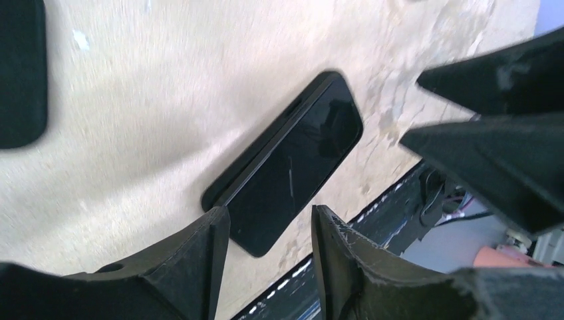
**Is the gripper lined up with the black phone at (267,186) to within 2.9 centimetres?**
No.

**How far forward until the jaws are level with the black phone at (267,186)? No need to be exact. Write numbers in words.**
Six centimetres.

